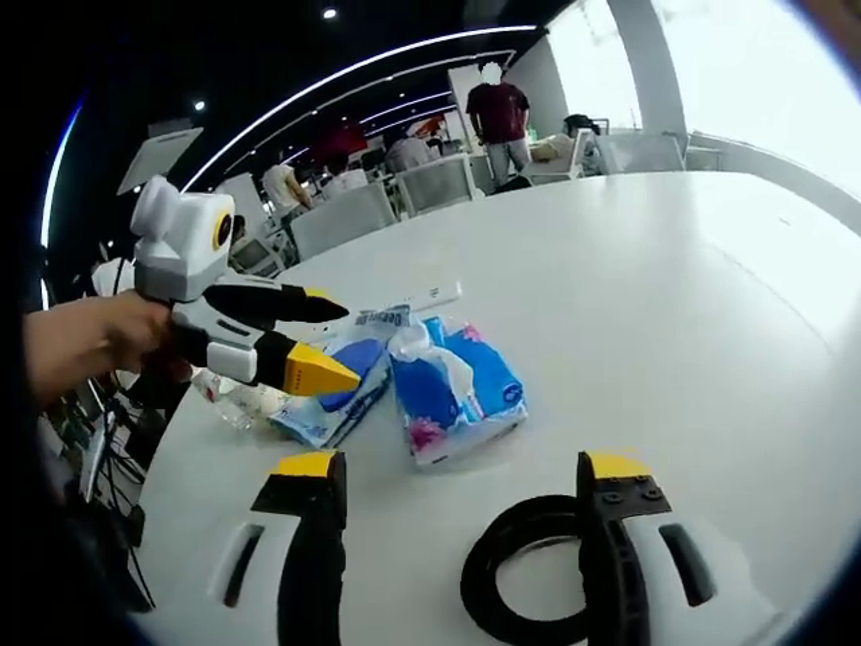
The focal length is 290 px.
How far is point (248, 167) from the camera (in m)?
3.793
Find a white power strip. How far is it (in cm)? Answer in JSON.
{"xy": [437, 295], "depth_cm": 43.8}
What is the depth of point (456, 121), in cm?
427.2
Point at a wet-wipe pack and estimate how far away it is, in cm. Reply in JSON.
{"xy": [459, 390], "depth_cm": 21.0}
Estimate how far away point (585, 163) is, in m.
1.667
